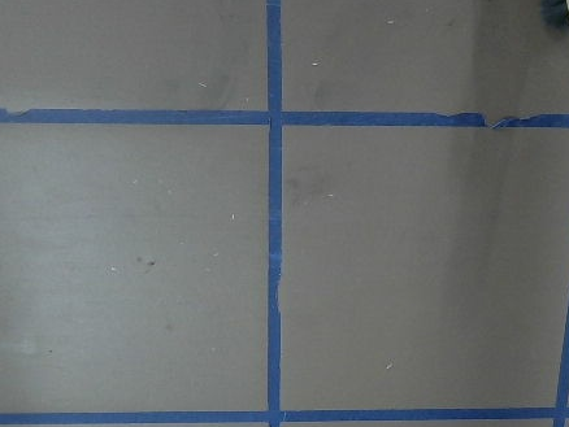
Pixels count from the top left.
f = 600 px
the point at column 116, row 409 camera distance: 19 in.
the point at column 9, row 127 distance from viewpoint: 17 in.
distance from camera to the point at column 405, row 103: 17 in.
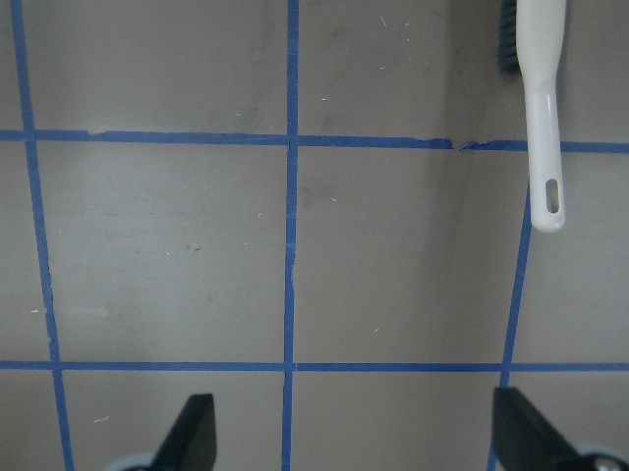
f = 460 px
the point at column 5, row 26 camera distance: 16 in.
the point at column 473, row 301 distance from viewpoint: 19 in.
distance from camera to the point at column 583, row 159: 17 in.
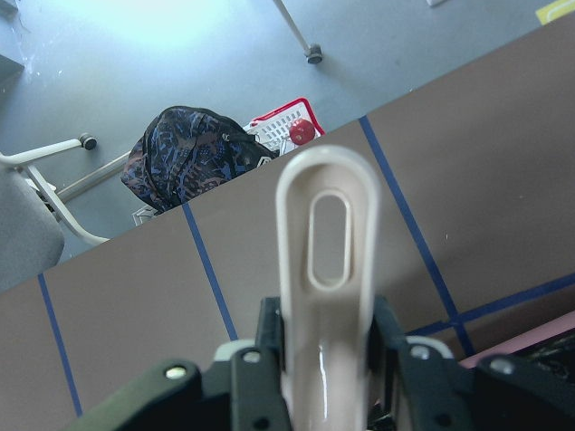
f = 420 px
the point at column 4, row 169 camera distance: 42 in.
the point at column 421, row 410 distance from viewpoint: 3 in.
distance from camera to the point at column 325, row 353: 6 in.
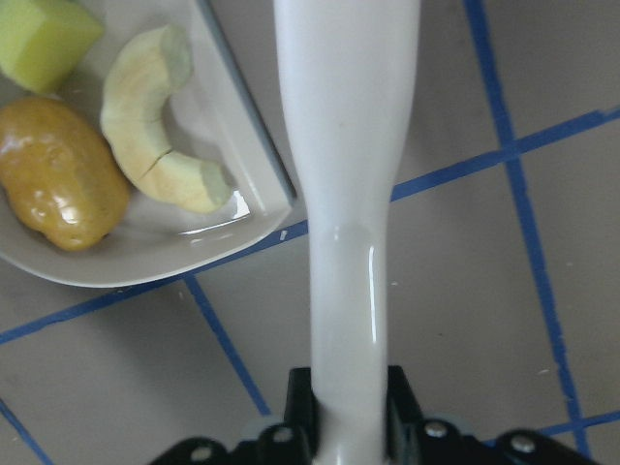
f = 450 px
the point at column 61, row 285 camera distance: 14 in.
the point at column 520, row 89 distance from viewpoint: 10 in.
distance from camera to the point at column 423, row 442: 4 in.
